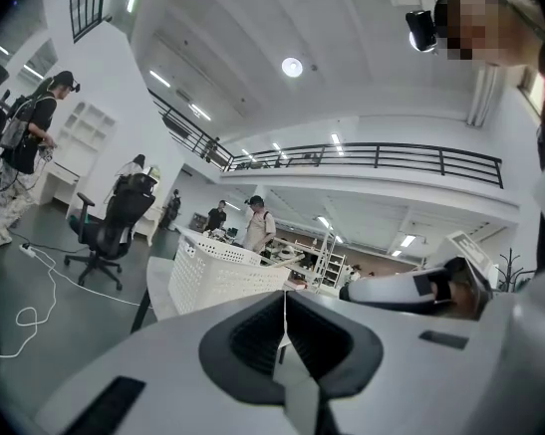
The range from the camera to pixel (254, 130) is 589 centimetres.
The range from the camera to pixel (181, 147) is 408 centimetres.
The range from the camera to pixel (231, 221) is 626 centimetres.
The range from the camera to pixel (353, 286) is 12 centimetres.
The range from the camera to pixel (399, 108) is 266 centimetres.
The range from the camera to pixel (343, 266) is 660 centimetres.
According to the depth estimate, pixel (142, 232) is 284 centimetres from the camera.
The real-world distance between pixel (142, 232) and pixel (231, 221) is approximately 363 centimetres.
